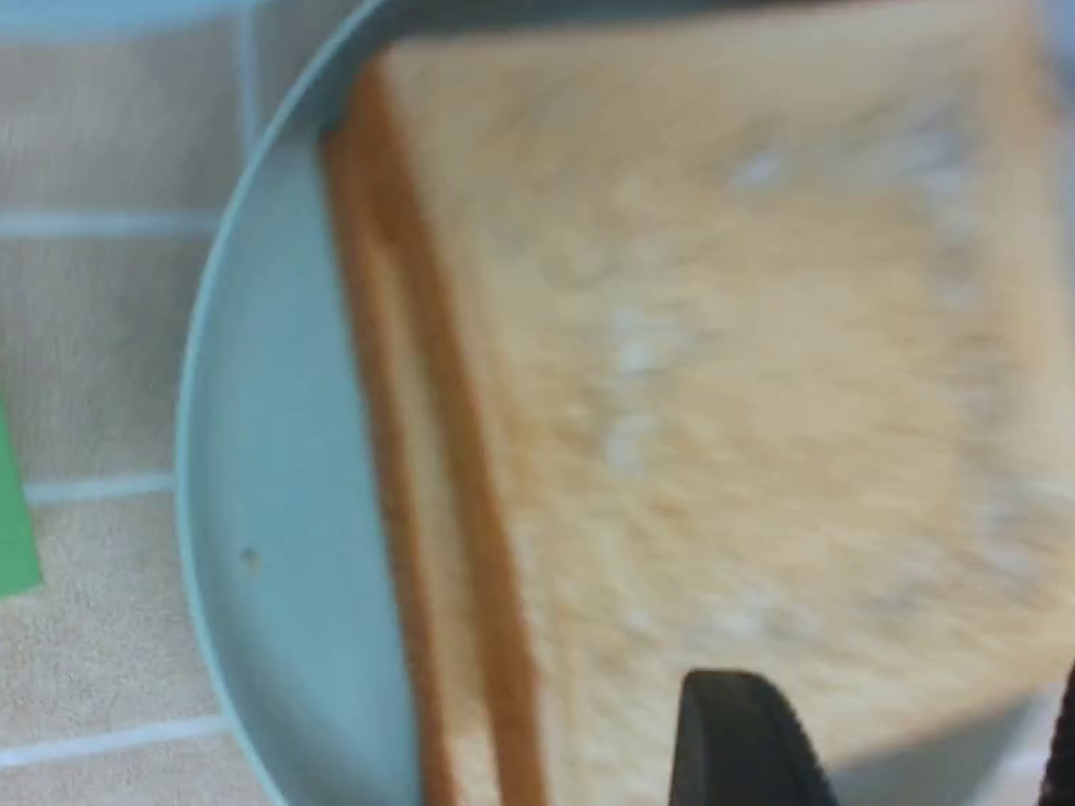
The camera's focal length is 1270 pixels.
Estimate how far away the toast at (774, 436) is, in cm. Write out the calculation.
Physical span ≈ 11.1 cm
Edge pixels: (680, 21), (848, 762)
Apparent span = √((848 − 680)² + (762 − 21)²) = 760 px
Depth = focal length × physical span ÷ apparent span = 1270 × 11.1 ÷ 760 = 18.5 cm
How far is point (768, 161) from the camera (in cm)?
18.4
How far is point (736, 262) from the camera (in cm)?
18.3
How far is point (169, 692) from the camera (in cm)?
20.0
